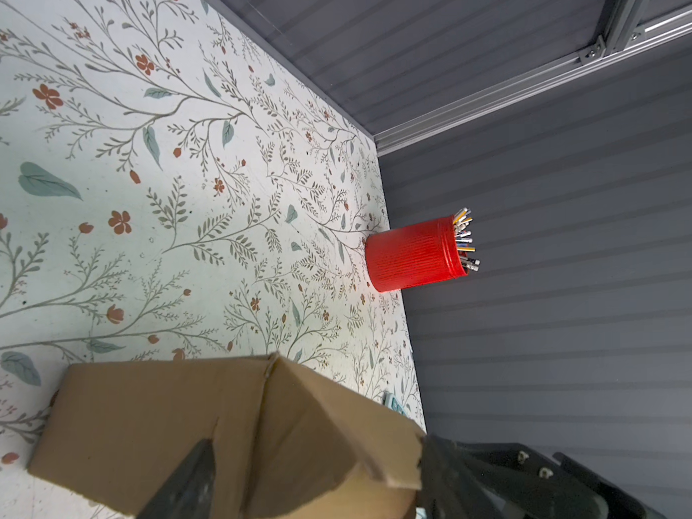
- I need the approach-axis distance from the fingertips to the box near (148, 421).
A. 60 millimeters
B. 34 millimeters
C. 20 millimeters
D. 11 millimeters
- B
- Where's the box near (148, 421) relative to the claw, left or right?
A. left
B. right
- A
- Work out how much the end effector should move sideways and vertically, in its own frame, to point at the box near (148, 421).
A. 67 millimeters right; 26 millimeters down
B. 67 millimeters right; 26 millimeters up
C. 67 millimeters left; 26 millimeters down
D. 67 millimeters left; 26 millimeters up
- C
